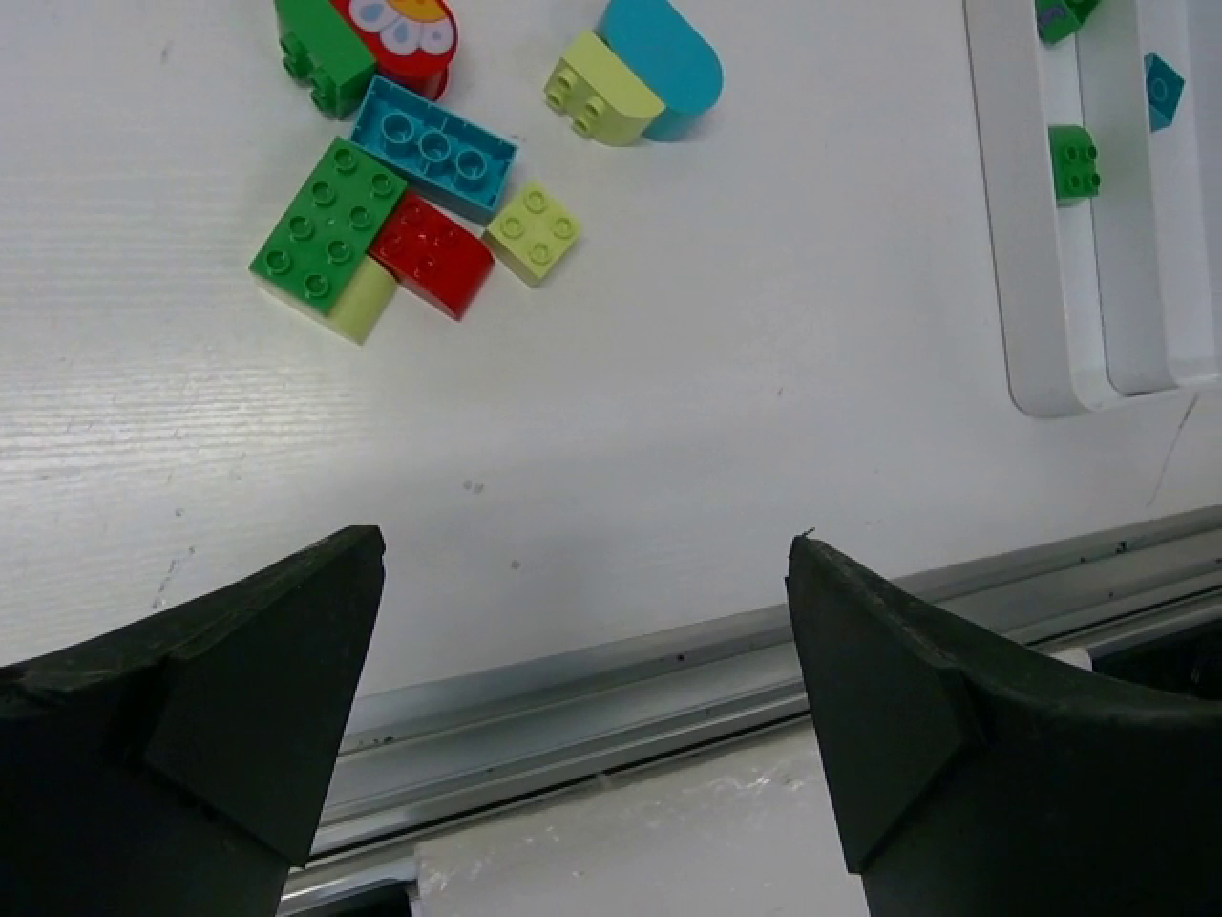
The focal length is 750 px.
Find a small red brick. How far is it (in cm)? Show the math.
Location: (430, 253)
Endpoints: (386, 224), (480, 287)
Size in pixels = √((480 - 386)² + (287 - 224)²) = 113 px
Physical size ≈ 4.5 cm
Distance = focal length · physical size / size in pixels = 750 · 4.5 / 113 = 29.9 cm
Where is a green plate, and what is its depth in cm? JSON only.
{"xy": [325, 222], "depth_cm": 28.8}
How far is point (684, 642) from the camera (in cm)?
37.6
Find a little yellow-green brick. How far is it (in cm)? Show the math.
Location: (533, 224)
Endpoints: (505, 262), (560, 203)
Size in pixels = √((560 - 505)² + (262 - 203)²) = 81 px
Physical size ≈ 3.5 cm
Distance = focal length · physical size / size in pixels = 750 · 3.5 / 81 = 32.4 cm
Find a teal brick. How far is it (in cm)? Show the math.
Location: (434, 148)
Endpoints: (357, 113), (505, 188)
Size in pixels = √((505 - 357)² + (188 - 113)²) = 166 px
Physical size ≈ 6.6 cm
Distance = focal length · physical size / size in pixels = 750 · 6.6 / 166 = 29.8 cm
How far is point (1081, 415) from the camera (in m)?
0.461
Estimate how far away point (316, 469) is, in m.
0.314
